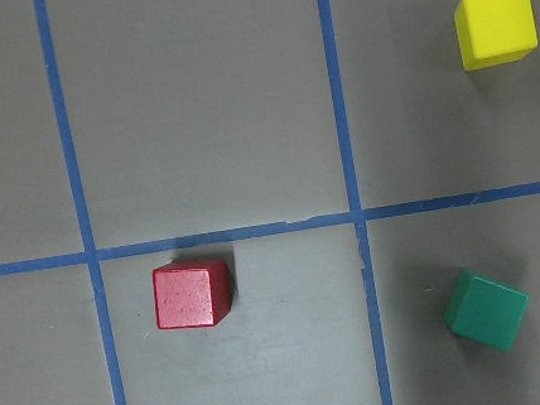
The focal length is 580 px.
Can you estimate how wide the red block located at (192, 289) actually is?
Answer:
around 2.6 in
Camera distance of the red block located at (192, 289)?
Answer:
around 18.4 in
